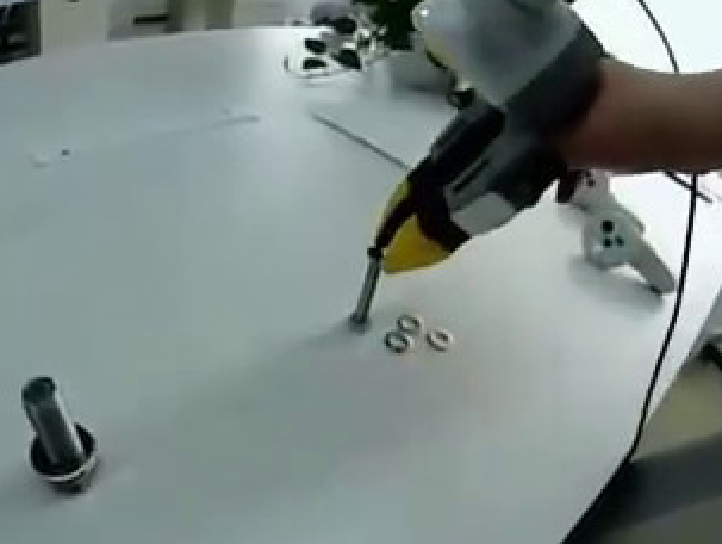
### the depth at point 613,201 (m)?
0.648 m from the camera.

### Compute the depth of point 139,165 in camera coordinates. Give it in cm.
Close to 49.7 cm.

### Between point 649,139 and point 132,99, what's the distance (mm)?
Close to 676 mm.

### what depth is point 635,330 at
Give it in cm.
46.7 cm or so.

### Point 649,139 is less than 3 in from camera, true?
no

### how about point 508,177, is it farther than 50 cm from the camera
no

